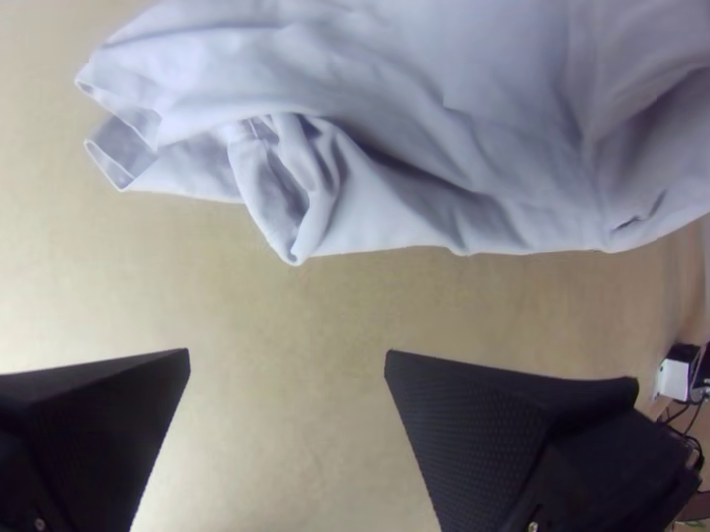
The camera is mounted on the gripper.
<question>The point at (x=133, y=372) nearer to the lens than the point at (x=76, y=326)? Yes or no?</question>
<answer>yes</answer>
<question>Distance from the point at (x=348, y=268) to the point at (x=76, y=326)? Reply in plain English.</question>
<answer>Best guess: 180 mm.</answer>
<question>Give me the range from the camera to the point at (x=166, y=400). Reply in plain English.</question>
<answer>Somewhere near 81 mm.</answer>
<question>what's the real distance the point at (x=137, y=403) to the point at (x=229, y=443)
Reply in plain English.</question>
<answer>I'd say 147 mm.</answer>
